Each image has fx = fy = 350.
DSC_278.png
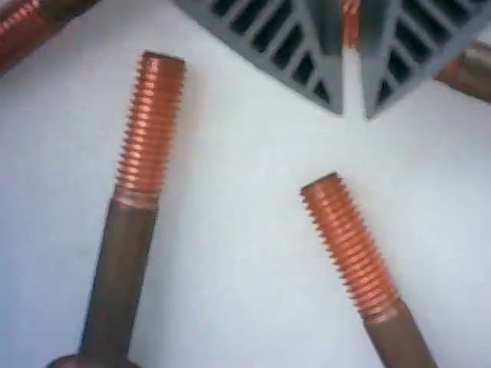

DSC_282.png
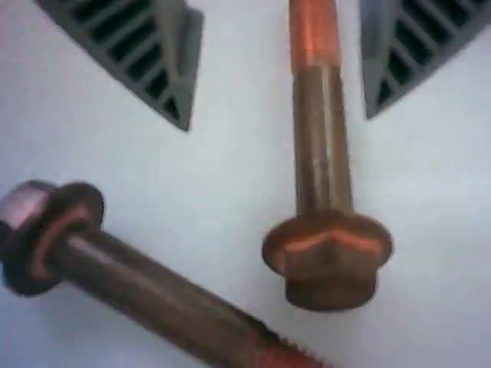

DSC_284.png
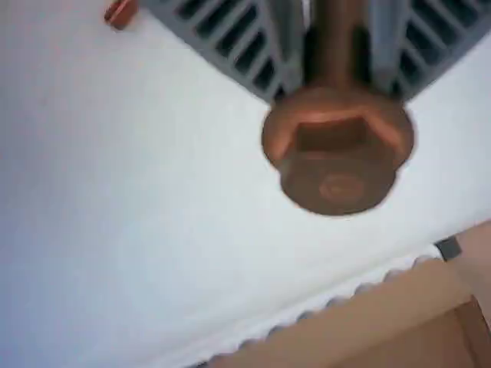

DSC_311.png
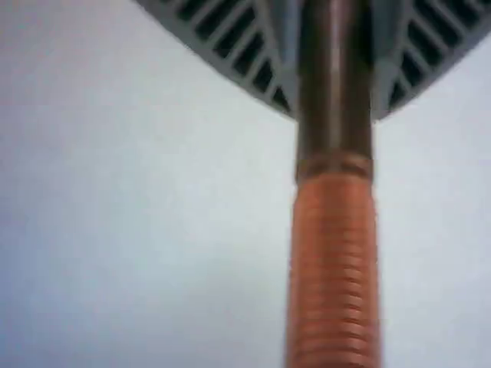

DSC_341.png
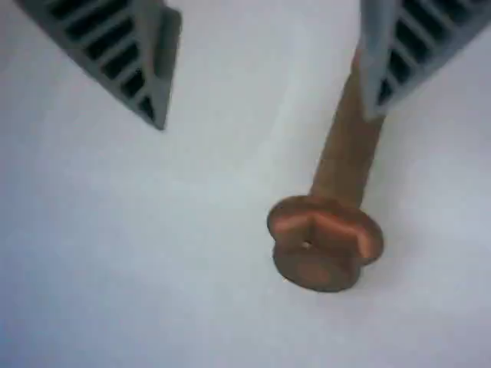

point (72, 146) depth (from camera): 14 cm
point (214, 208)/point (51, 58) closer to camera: Point (51, 58)
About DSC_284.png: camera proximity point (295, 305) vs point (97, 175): Point (295, 305)
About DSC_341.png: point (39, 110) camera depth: 13 cm
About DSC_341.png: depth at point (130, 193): 16 cm
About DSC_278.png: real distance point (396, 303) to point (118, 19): 17 cm
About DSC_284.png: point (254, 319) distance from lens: 29 cm
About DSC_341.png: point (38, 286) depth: 17 cm
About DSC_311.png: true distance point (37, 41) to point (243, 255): 15 cm
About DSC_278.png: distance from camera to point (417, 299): 16 cm
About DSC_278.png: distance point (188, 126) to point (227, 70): 3 cm
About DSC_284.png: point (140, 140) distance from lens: 34 cm
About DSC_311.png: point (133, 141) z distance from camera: 18 cm
